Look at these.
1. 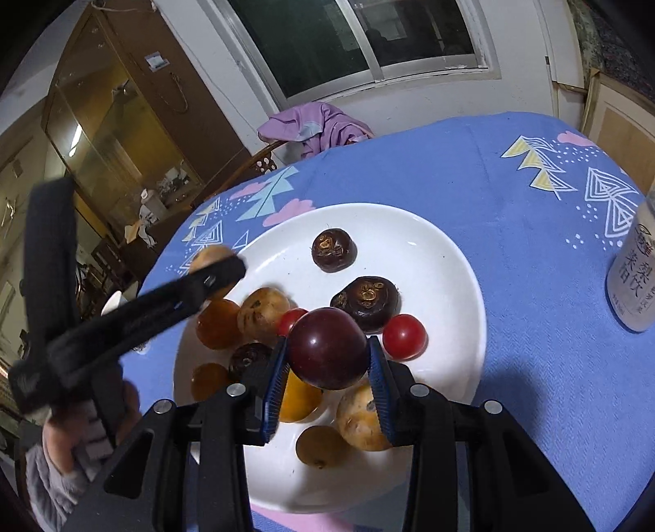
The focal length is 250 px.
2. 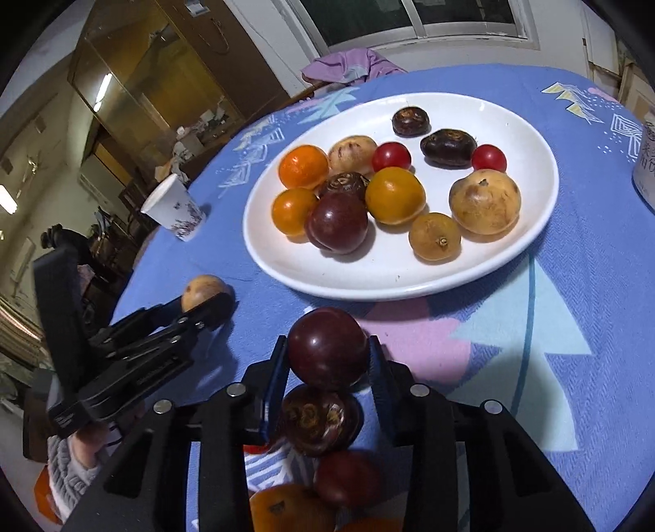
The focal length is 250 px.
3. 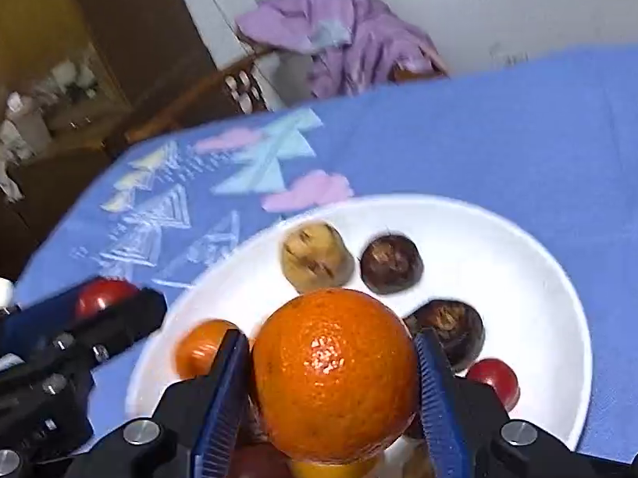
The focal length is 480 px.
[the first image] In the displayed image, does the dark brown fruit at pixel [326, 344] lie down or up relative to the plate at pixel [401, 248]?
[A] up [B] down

B

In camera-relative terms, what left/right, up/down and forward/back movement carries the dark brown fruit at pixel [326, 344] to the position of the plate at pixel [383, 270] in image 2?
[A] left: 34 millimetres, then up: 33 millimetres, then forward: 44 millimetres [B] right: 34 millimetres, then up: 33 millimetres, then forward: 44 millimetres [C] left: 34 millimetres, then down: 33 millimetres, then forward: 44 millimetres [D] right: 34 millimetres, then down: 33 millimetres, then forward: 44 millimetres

B

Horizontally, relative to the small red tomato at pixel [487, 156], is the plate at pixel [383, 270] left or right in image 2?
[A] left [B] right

A

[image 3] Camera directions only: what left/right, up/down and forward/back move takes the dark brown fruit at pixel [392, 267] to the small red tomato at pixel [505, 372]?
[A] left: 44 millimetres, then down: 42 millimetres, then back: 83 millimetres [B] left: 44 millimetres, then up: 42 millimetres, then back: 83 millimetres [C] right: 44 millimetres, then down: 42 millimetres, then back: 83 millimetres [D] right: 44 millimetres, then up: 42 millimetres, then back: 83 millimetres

C

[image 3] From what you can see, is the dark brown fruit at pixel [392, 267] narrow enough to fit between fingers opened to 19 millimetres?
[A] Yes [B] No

B

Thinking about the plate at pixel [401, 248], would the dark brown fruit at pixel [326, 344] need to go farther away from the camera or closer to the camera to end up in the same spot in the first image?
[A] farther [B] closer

A

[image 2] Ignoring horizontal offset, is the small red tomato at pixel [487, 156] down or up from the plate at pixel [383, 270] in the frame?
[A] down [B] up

B

